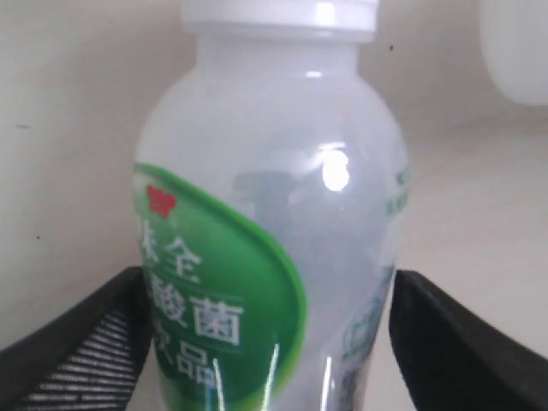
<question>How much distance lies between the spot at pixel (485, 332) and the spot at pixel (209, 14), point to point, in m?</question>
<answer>Just about 0.085m.</answer>
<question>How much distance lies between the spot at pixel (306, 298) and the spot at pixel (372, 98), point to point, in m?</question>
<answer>Just about 0.063m.</answer>
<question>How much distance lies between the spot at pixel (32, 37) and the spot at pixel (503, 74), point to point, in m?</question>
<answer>Just about 0.135m.</answer>
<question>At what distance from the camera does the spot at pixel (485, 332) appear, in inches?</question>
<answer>The spot at pixel (485, 332) sits about 3.4in away.</answer>
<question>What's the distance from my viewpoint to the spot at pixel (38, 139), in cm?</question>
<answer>Roughly 13.0cm from the viewpoint.</answer>
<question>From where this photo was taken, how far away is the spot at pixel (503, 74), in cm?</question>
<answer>It's 12.3cm away.</answer>
